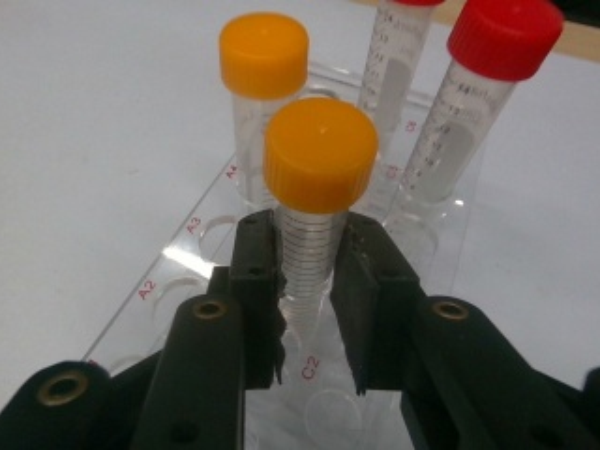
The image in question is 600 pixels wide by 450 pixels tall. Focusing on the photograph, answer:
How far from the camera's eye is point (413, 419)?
75mm

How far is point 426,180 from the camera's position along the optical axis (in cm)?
12.8

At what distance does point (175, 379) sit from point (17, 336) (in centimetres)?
15.4

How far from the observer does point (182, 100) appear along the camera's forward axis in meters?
0.260

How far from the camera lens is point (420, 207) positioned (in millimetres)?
120

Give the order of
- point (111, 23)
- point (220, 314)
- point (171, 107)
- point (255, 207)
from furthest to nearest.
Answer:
point (111, 23), point (171, 107), point (255, 207), point (220, 314)

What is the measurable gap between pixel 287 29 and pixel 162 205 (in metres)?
0.141

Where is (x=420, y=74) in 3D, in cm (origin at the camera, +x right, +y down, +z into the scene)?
(8.4, -10.6, 29.4)

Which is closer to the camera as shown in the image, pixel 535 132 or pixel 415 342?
pixel 415 342

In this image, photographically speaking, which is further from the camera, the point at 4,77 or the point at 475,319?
the point at 4,77

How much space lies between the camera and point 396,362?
0.082 m

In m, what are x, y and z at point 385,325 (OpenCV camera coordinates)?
(0.016, 0.019, 0.078)

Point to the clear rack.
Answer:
(179, 257)

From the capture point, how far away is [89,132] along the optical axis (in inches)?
9.33

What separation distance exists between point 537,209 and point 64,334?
24.4cm

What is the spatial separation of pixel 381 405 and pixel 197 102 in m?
0.206

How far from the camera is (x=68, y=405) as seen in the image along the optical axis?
52 mm

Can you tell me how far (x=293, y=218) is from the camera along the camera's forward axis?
0.081 meters
